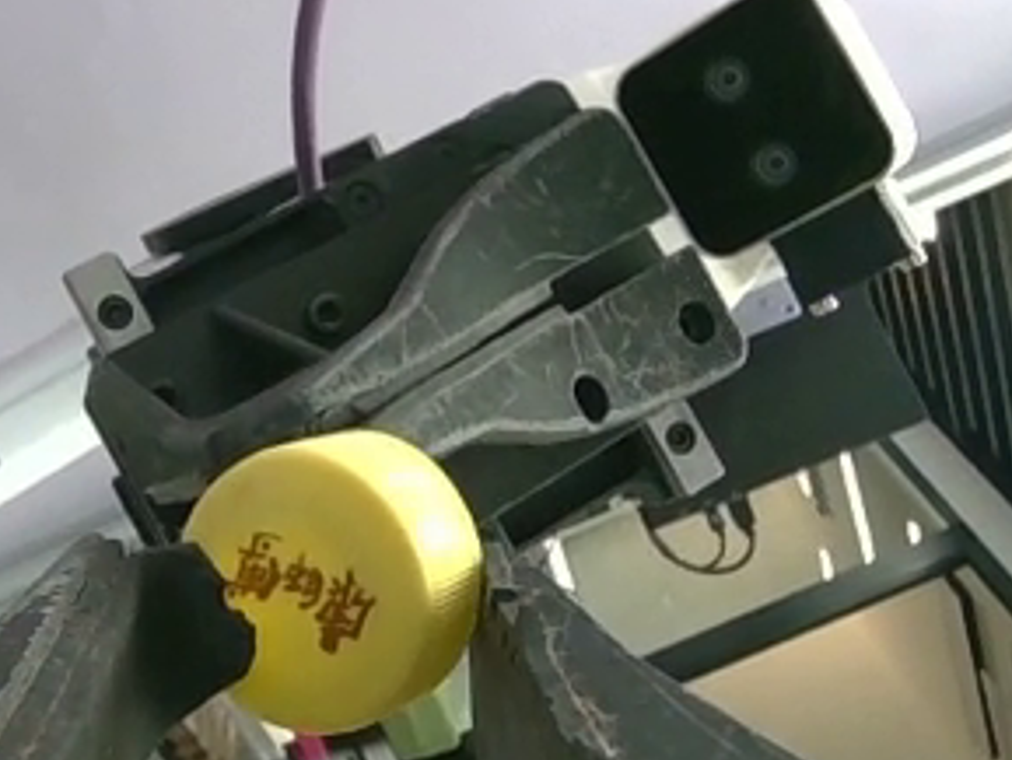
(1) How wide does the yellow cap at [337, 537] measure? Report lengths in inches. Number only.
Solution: 1.0
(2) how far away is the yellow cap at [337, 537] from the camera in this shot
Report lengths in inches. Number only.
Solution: 5.5
